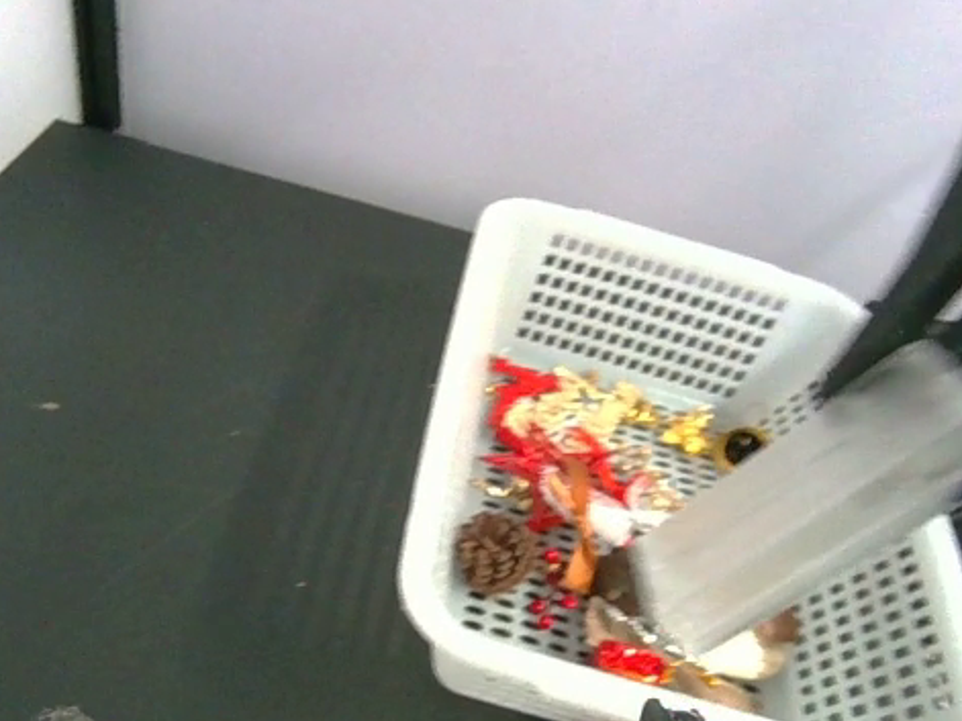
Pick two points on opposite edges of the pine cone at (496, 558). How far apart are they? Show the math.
Actual size: about 4.2 cm
Edge pixels: (496, 513), (496, 593)
Size in pixels = 593 - 513 = 80 px
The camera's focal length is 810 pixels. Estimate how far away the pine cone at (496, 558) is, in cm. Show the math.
Distance from the camera = focal length * actual size / size in pixels = 810 * 4.2 / 80 = 42.5 cm
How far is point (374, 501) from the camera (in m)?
0.480
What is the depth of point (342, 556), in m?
0.451
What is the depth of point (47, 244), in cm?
57.3
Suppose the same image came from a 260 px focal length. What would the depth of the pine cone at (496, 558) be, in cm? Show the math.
Distance from the camera = focal length * actual size / size in pixels = 260 * 4.2 / 80 = 13.7 cm
